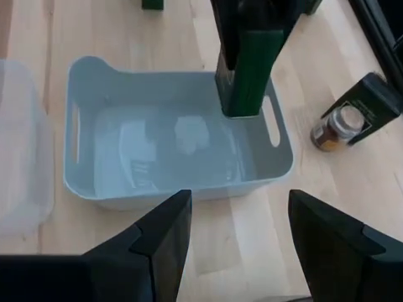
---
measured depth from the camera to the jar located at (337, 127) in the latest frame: 30.7 centimetres.
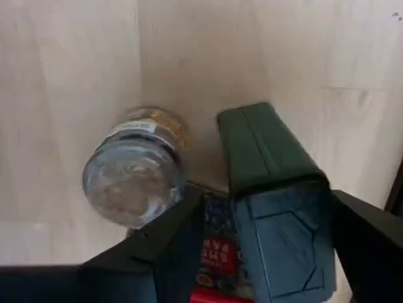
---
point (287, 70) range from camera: 14.5 centimetres.
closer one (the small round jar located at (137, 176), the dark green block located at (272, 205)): The dark green block.
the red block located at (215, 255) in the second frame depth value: 13.6 centimetres.
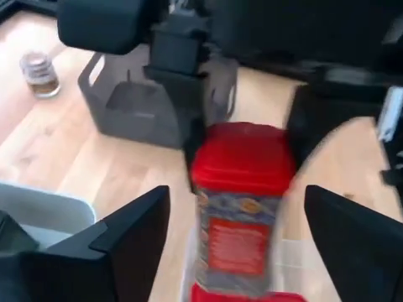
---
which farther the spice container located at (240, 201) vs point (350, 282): The spice container located at (240, 201).
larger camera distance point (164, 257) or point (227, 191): Point (164, 257).
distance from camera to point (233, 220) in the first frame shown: 29.5 centimetres.
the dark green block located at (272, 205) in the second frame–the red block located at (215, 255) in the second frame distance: 6.8 centimetres.
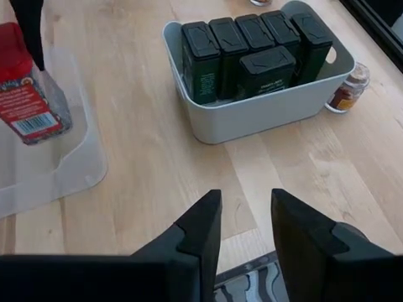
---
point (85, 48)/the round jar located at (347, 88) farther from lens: Point (85, 48).
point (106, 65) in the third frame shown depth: 40.8 centimetres.
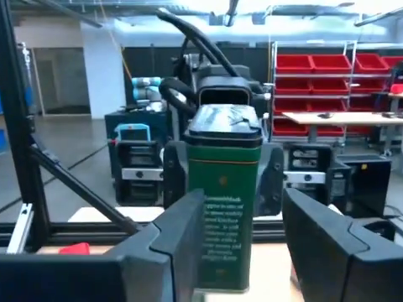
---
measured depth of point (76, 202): 282.8 centimetres.
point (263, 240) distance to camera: 61.4 centimetres.
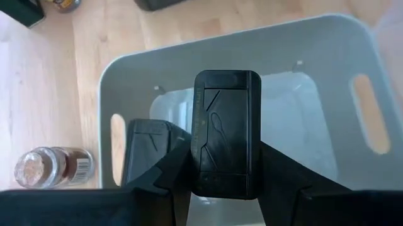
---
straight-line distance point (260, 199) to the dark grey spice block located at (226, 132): 3.4 centimetres.
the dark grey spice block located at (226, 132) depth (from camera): 8.6 centimetres.
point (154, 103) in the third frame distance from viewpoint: 44.2 centimetres.
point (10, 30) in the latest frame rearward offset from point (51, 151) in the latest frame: 10.2 centimetres.
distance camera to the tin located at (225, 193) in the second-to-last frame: 11.0 centimetres.
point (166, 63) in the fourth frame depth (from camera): 40.1 centimetres.
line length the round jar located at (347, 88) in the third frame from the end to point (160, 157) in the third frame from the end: 24.1 centimetres.
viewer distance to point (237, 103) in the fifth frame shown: 23.8 centimetres.
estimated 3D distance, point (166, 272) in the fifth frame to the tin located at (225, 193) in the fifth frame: 5.6 centimetres.
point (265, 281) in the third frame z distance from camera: 14.3 centimetres.
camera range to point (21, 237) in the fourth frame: 28.2 centimetres.
